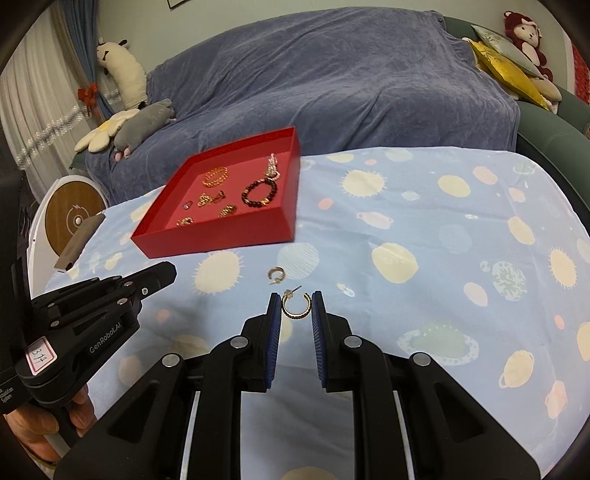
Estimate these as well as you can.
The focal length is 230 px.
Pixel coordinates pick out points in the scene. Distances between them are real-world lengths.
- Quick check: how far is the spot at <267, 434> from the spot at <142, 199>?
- 0.537 metres.
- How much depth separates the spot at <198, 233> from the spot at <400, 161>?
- 0.071 metres.
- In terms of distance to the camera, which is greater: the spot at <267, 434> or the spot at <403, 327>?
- The spot at <403, 327>.
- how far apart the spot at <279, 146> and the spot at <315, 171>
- 0.110 metres.
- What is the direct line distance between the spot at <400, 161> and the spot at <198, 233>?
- 0.318 metres.
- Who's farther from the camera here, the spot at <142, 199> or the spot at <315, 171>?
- The spot at <142, 199>.
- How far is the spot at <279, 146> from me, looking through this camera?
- 0.410 metres.
